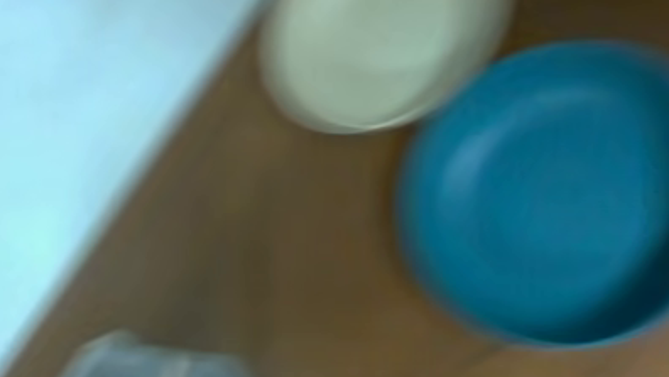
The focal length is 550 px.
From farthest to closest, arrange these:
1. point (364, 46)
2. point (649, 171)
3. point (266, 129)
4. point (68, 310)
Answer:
point (68, 310), point (266, 129), point (364, 46), point (649, 171)

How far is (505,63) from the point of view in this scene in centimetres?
41.9

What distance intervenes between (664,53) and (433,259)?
0.217 meters

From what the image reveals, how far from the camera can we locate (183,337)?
0.555m

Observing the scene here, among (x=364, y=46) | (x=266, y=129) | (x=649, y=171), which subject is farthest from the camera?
(x=266, y=129)

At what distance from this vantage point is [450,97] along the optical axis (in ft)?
1.461

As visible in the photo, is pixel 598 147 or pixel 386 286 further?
pixel 386 286

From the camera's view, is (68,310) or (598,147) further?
(68,310)

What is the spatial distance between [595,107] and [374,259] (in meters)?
0.205

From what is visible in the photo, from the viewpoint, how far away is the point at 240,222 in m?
0.550

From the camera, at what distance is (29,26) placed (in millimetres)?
458

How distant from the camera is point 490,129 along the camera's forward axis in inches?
17.00

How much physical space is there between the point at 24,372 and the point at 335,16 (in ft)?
1.910

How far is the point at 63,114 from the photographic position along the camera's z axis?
52.9 centimetres

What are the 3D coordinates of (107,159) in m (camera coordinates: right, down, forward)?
(-0.247, -0.031, 0.595)

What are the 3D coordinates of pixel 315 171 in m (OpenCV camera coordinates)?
(-0.018, -0.015, 0.516)

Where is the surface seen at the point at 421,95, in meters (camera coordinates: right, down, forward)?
(0.074, -0.079, 0.473)

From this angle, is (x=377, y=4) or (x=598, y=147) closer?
(x=598, y=147)

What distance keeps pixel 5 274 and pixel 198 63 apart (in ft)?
1.067

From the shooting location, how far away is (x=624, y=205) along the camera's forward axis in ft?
1.235

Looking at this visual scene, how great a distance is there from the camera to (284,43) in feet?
1.770

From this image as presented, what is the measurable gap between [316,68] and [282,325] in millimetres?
242

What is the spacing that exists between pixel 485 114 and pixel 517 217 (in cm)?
8.5
